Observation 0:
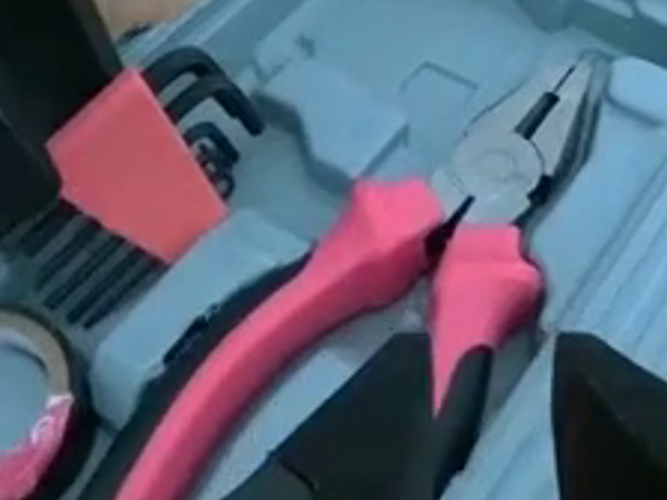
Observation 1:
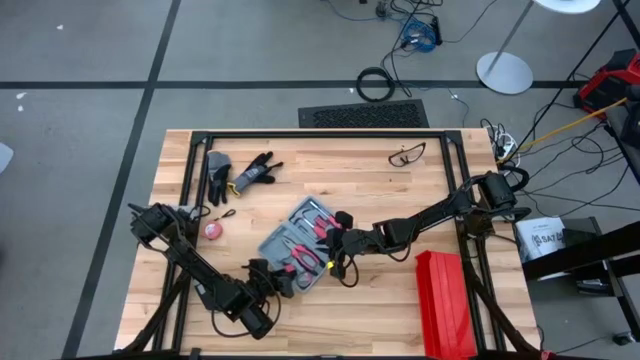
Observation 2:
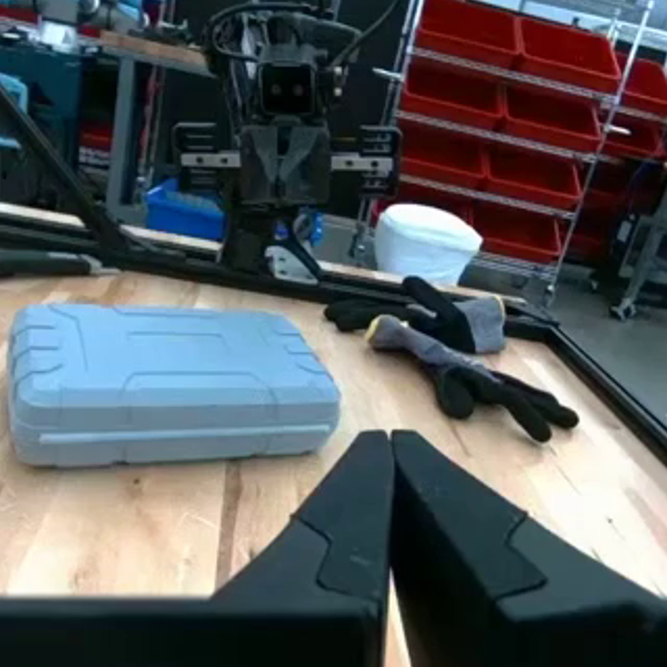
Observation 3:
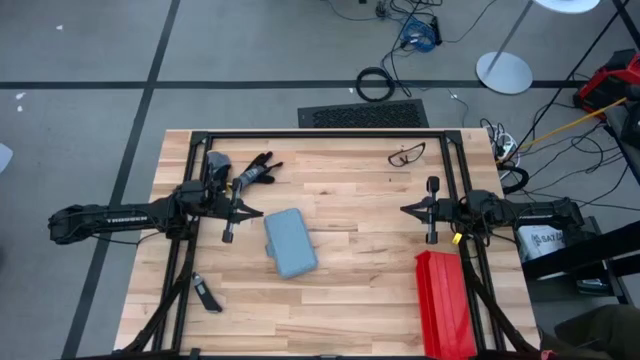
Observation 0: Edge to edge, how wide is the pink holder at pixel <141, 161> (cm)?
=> 2.4 cm
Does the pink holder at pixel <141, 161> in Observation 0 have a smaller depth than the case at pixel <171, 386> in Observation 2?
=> Yep
